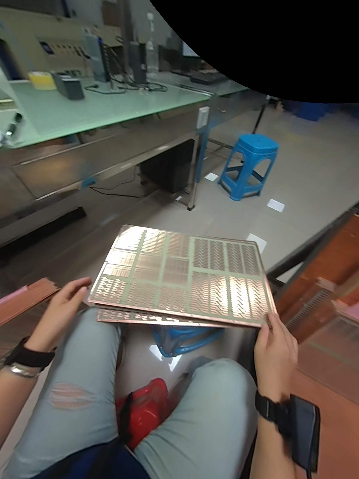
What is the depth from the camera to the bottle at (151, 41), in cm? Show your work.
Edge pixels: (150, 11), (152, 76)
Physical span across the view ≈ 39.5 cm
Apparent span = √((152 − 150)² + (76 − 11)²) = 65 px
Focal length ≈ 150 px
Distance from the camera = focal length × physical span / apparent span = 150 × 39.5 / 65 = 91.2 cm
